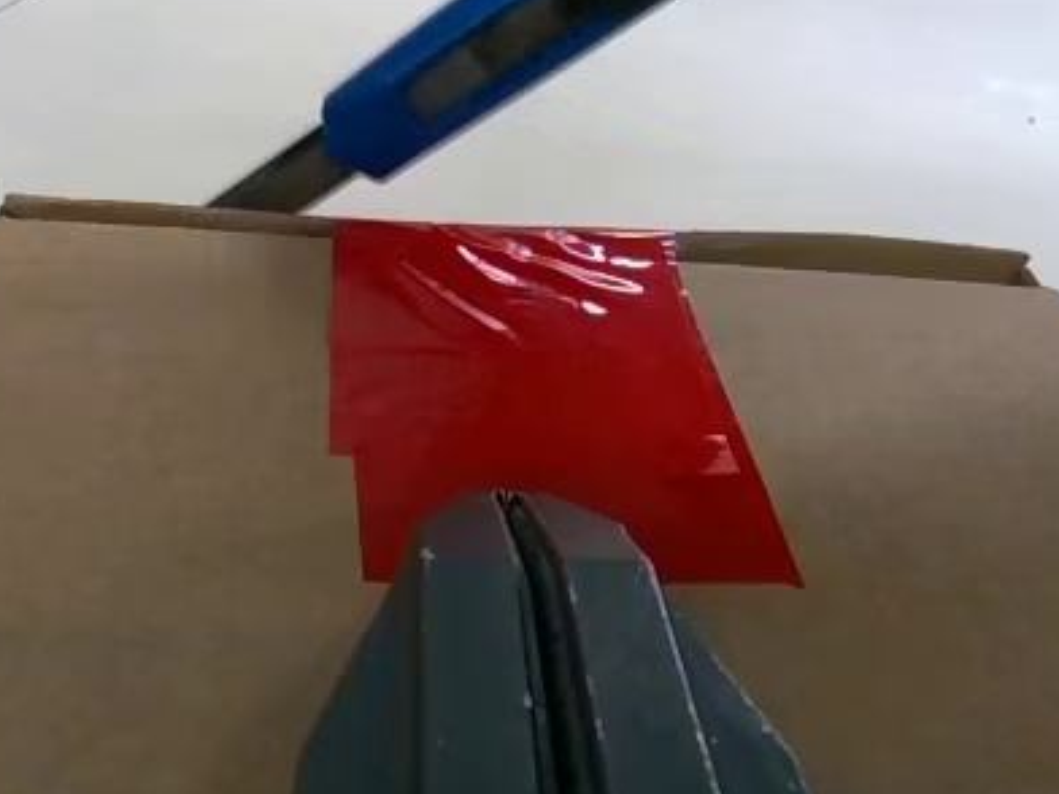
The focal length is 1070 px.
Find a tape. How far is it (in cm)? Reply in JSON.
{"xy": [533, 390], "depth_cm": 12.0}
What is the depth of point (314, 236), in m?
0.14
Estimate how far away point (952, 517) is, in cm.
11.1
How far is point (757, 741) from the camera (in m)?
0.06
